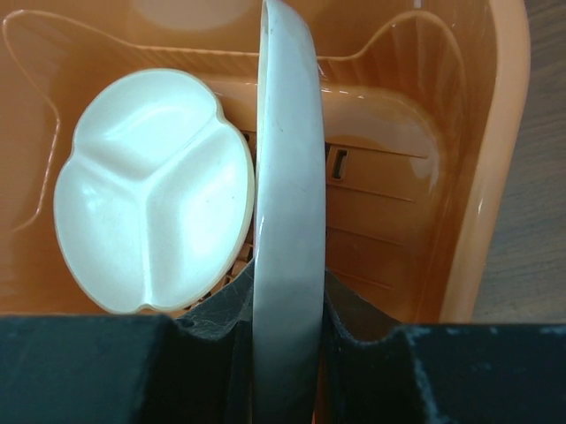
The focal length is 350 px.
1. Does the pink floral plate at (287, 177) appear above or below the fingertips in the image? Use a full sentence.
In the image, the pink floral plate at (287, 177) is above the fingertips.
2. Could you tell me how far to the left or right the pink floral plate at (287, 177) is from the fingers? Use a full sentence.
Measured sideways from the fingers, the position of the pink floral plate at (287, 177) is 0.1 cm to the right.
